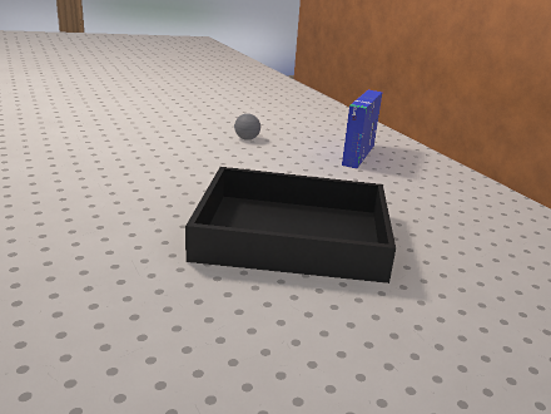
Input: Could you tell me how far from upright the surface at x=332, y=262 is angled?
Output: 0°
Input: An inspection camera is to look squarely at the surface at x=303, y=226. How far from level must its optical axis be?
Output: 90°
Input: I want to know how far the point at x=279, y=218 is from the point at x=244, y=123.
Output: 26.9 cm
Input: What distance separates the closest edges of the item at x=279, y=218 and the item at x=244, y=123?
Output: 20.2 cm
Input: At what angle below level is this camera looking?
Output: 26°
